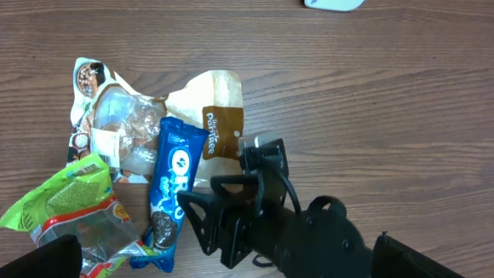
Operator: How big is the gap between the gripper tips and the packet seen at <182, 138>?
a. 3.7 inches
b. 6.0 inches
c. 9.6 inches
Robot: c.
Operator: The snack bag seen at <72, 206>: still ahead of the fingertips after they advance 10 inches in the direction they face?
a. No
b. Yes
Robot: a.
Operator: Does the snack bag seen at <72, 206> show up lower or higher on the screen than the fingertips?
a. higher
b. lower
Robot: a.
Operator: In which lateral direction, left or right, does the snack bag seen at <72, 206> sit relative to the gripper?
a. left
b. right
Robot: a.
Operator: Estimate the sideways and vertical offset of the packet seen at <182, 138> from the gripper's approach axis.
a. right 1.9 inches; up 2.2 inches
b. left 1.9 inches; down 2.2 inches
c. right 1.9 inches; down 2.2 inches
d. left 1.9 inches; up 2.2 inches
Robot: b.
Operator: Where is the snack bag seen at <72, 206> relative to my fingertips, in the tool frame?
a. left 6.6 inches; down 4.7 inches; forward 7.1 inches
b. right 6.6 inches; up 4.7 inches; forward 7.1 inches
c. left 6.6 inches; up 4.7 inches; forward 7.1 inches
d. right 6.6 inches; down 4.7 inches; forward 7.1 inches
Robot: a.
